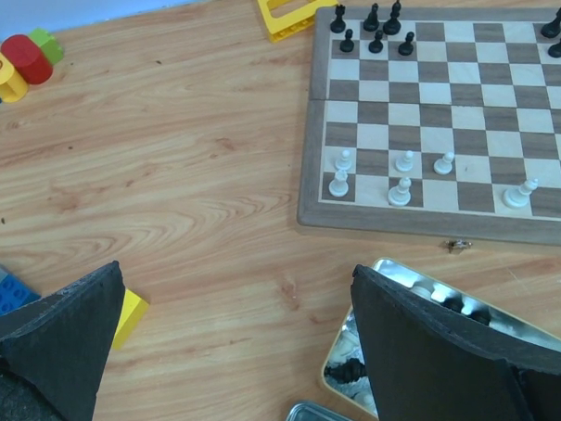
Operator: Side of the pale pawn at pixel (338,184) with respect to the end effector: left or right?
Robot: Right
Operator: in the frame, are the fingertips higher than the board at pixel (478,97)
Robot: No
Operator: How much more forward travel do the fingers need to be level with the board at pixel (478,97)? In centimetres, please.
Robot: About 27.6 centimetres
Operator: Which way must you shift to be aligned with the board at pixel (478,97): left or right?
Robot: Right
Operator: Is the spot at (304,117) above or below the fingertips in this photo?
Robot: Above
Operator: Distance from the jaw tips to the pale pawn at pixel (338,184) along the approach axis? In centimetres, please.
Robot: About 18.6 centimetres
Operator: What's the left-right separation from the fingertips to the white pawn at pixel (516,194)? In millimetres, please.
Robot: 246 millimetres right
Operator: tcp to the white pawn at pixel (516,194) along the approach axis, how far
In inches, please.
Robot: About 6.5 inches
